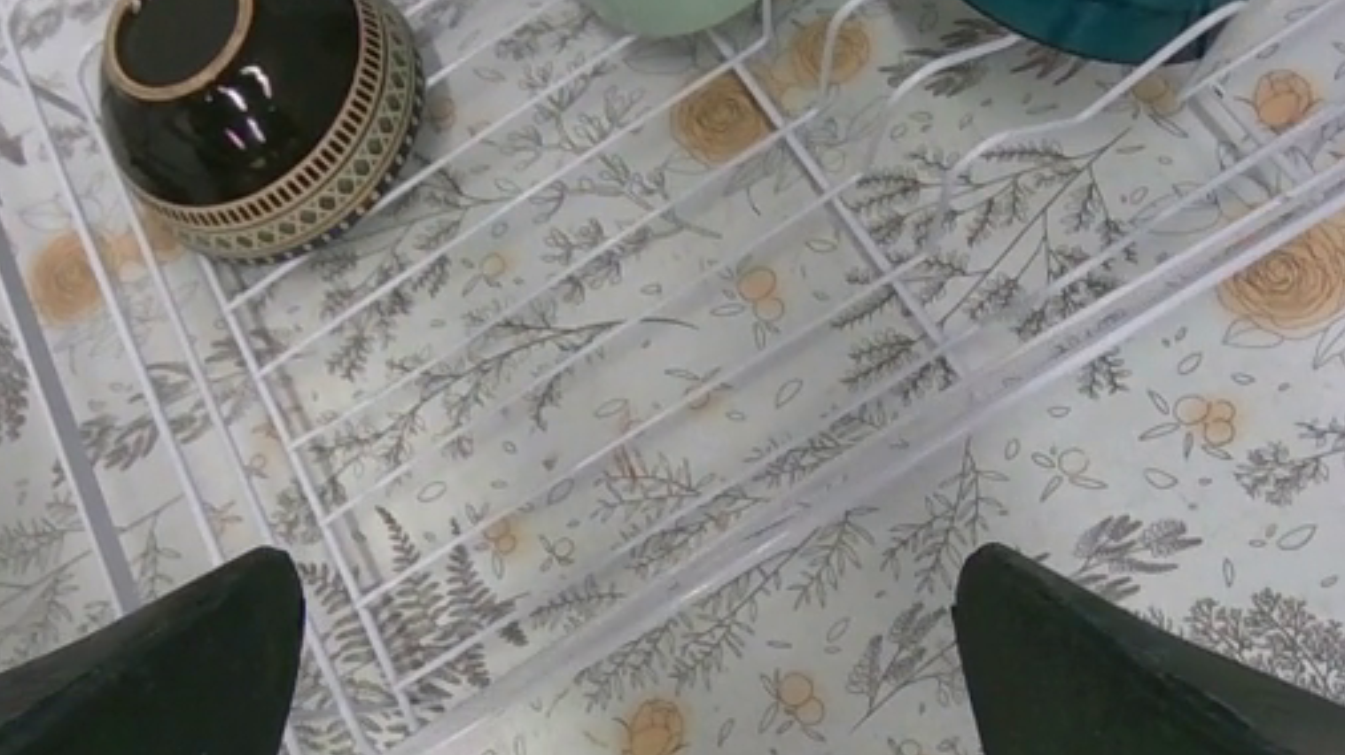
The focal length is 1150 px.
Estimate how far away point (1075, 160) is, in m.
0.36
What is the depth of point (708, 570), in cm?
35.8
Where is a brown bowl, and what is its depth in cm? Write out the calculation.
Position in the image: (259, 99)
Edge pixels: (109, 144), (411, 43)
Apparent size = √((411 − 109)² + (144 − 43)²) = 318 px
True size ≈ 10.3 cm
Distance from the camera = focal length × true size ÷ apparent size = 1150 × 10.3 ÷ 318 = 37.2 cm
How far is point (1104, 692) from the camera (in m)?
0.10
